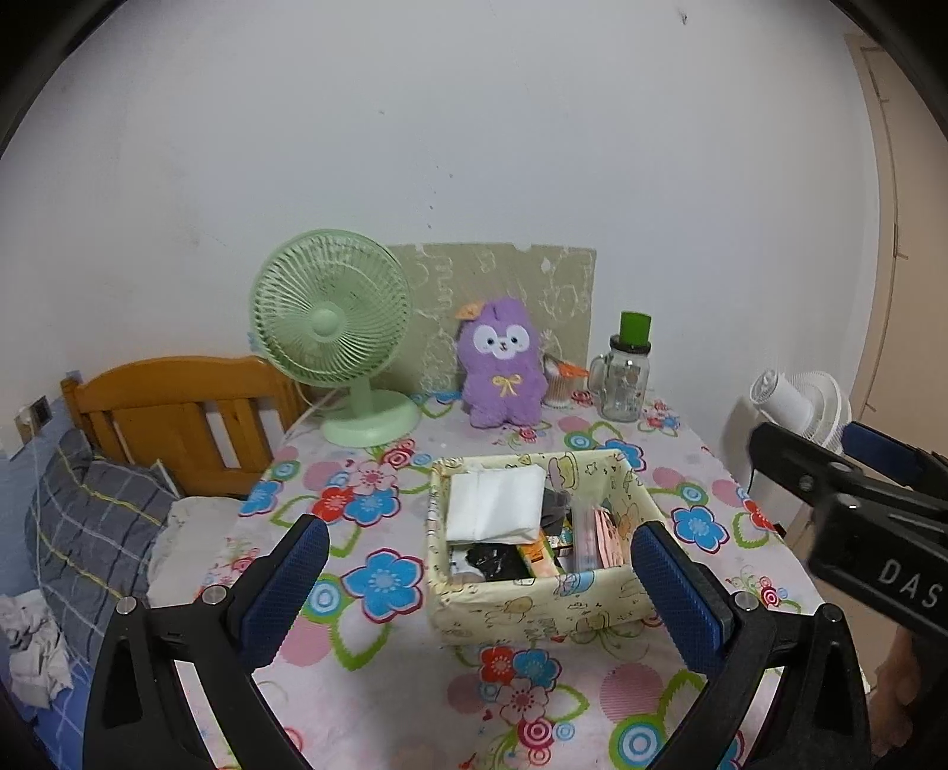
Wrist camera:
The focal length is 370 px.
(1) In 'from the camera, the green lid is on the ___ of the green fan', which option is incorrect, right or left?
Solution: left
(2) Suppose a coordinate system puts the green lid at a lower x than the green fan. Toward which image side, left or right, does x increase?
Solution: left
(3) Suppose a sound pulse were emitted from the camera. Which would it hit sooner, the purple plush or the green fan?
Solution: the green fan
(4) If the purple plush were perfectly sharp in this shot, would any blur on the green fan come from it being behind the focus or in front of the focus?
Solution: in front of the focus
